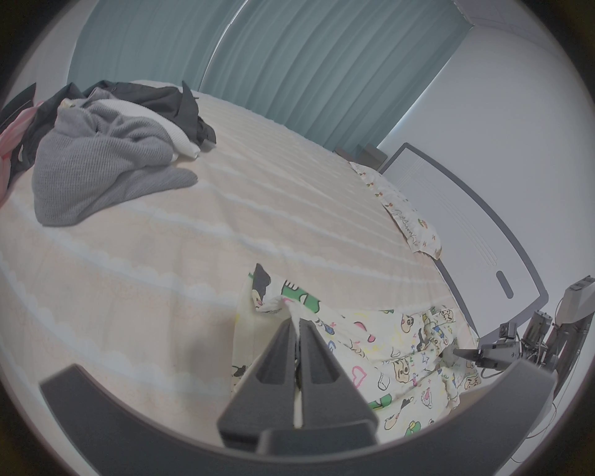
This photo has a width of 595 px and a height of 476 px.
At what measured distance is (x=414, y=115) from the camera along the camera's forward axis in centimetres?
105.0

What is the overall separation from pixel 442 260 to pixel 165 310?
1.157 m

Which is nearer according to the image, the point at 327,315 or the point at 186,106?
the point at 327,315

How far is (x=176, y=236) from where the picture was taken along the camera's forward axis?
14.8 cm

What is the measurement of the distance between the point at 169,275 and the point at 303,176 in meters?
0.404

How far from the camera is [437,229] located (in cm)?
80.7

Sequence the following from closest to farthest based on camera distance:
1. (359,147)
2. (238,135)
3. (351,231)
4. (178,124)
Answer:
1. (178,124)
2. (351,231)
3. (238,135)
4. (359,147)

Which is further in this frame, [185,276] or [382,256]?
[382,256]

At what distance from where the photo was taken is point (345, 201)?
0.490 m

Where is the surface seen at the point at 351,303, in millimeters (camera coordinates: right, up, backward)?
(80, -95, -218)

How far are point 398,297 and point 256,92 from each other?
147.1cm

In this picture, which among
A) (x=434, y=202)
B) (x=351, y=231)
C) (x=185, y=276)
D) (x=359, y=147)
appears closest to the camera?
(x=185, y=276)

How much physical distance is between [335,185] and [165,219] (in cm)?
52.2

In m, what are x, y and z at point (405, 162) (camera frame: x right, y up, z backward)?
(0.899, 0.626, -1.092)

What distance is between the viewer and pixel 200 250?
0.503 ft

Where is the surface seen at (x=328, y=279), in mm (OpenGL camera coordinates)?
(47, -60, -227)

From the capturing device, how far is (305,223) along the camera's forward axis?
0.286m

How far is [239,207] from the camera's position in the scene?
0.226 m

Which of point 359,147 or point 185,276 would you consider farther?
point 359,147

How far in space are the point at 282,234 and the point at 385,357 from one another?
0.233m

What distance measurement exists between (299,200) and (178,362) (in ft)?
1.044

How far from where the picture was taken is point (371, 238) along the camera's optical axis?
409 millimetres

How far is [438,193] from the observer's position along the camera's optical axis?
837 mm
